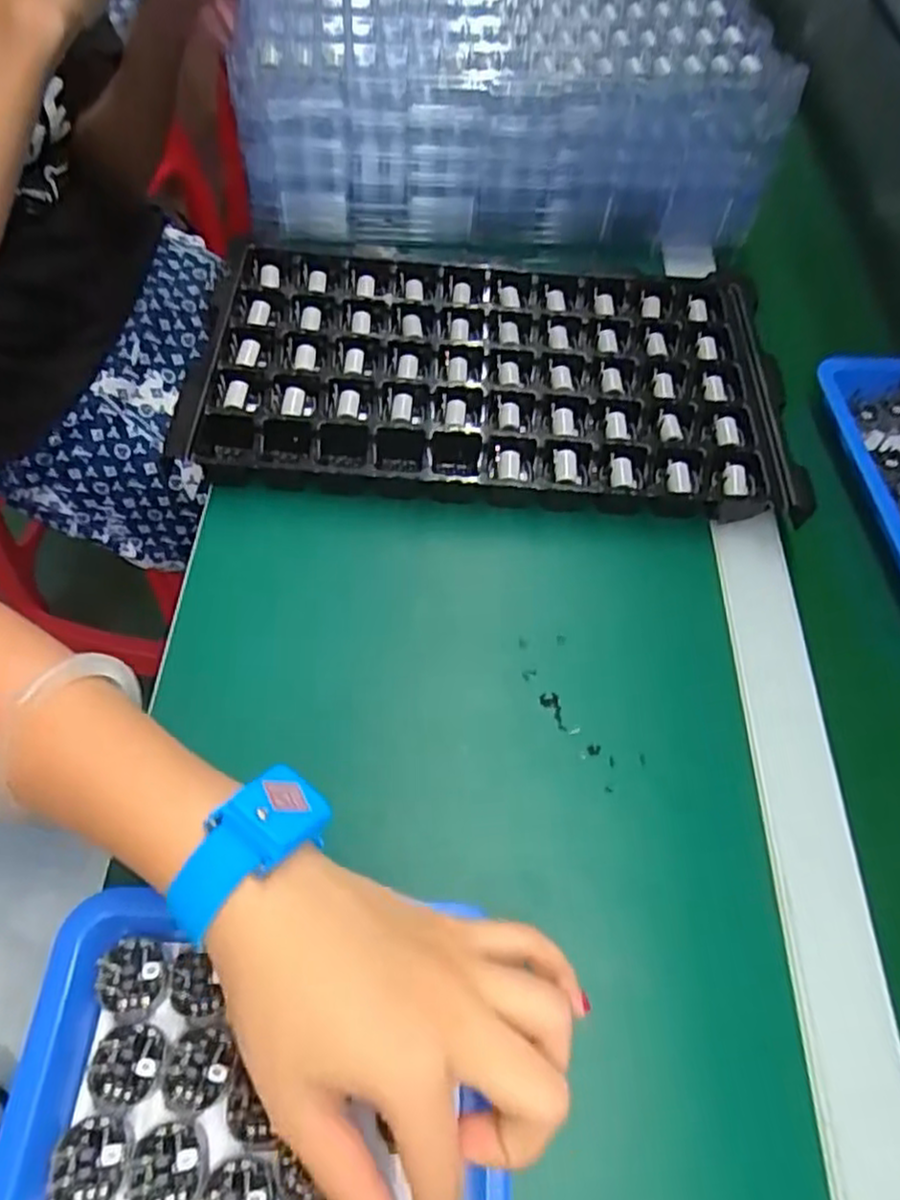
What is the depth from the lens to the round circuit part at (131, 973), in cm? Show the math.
Opposite edges: (131, 938), (131, 1014)
Physical size parallel to the image plane ~ 3.0 cm
Size in the image = 1014 - 938 = 76 px
Focal length ~ 740 px
Depth = focal length * physical size / size in the image = 740 * 3.0 / 76 = 29.2 cm
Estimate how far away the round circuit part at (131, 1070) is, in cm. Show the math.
Opposite edges: (124, 1025), (124, 1107)
Physical size parallel to the image plane ~ 3.1 cm
Size in the image = 1107 - 1025 = 82 px
Depth = focal length * physical size / size in the image = 740 * 3.1 / 82 = 28.0 cm
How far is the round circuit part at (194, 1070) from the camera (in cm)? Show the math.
Opposite edges: (195, 1027), (195, 1114)
Physical size parallel to the image plane ~ 3.2 cm
Size in the image = 1114 - 1027 = 87 px
Depth = focal length * physical size / size in the image = 740 * 3.2 / 87 = 27.2 cm
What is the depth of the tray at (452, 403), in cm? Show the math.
Opposite edges: (170, 431), (804, 471)
Physical size parallel to the image plane ~ 40.7 cm
Size in the image = sqrt((804 - 170)**2 + (471 - 431)**2) = 635 px
Depth = focal length * physical size / size in the image = 740 * 40.7 / 635 = 47.4 cm
